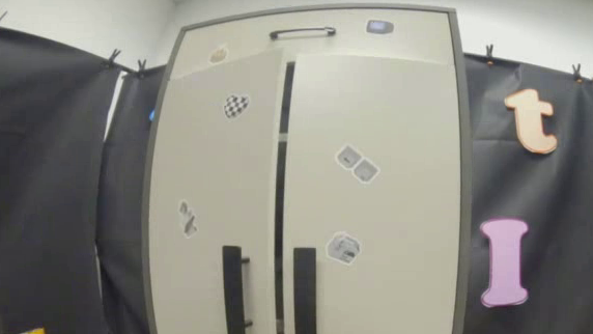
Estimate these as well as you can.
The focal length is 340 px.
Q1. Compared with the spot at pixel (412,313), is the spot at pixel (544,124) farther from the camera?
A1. Yes

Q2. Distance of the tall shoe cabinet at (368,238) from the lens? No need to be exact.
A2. 42 centimeters

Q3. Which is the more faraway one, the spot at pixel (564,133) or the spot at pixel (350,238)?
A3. The spot at pixel (564,133)

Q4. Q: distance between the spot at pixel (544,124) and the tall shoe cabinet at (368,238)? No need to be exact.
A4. 101 centimeters

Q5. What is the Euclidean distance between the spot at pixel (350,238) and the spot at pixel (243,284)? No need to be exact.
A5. 17 centimeters

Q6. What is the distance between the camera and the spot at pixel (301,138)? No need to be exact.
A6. 45 centimeters

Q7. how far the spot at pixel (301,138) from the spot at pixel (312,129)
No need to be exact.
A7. 2 centimeters

